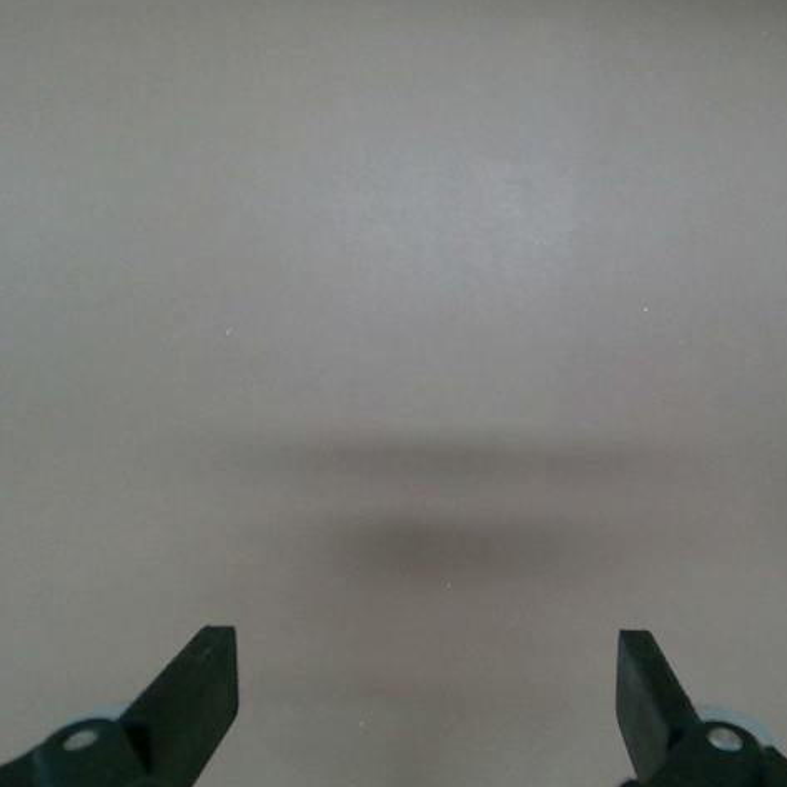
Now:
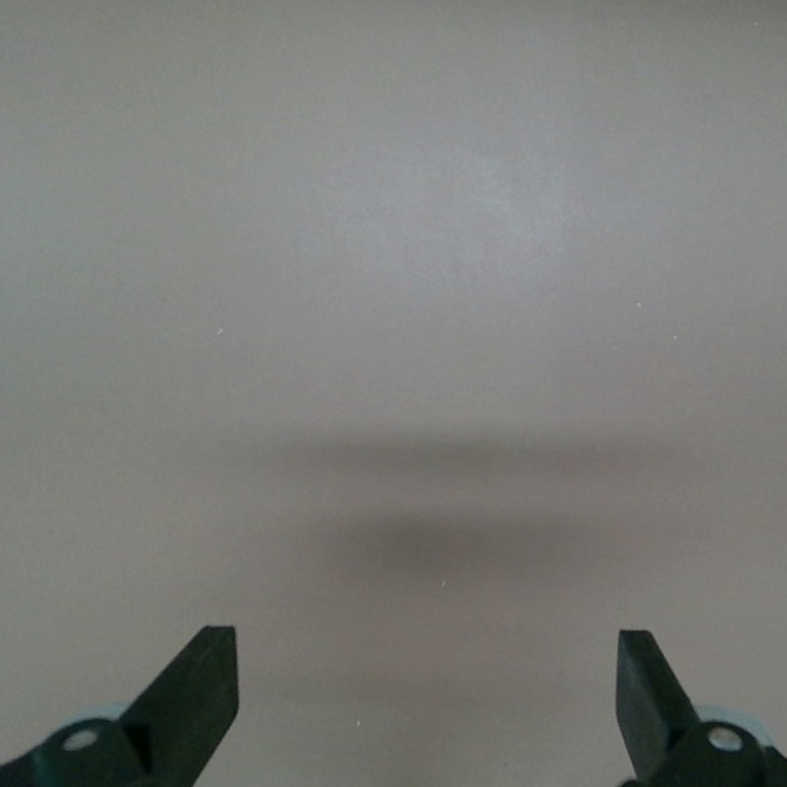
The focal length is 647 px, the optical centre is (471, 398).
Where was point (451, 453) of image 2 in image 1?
[457, 455]
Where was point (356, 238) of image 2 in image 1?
[366, 240]
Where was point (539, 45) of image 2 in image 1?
[550, 51]
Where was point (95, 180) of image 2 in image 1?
[106, 180]
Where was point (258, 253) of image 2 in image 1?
[268, 254]
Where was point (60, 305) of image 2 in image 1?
[70, 304]
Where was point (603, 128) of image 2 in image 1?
[611, 134]
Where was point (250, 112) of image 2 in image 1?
[261, 114]
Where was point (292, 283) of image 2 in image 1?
[300, 284]
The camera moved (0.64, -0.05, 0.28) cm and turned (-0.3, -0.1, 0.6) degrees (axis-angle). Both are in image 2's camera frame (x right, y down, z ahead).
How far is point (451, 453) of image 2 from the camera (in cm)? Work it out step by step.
Match in image 1: (457, 455)
Lens distortion: small
Corrected for the turn = (457, 455) rotated by (0.3, 0.1, -0.6) degrees = (459, 452)
Shift in x = 459 - 451 = 8 px, too small to triangulate
Estimated depth ≈ 53.4 cm
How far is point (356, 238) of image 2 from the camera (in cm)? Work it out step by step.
Match in image 1: (366, 240)
Lens distortion: small
Corrected for the turn = (366, 240) rotated by (0.3, 0.1, -0.6) degrees = (365, 238)
Shift in x = 365 - 356 = 9 px, too small to triangulate
Estimated depth ≈ 51.2 cm
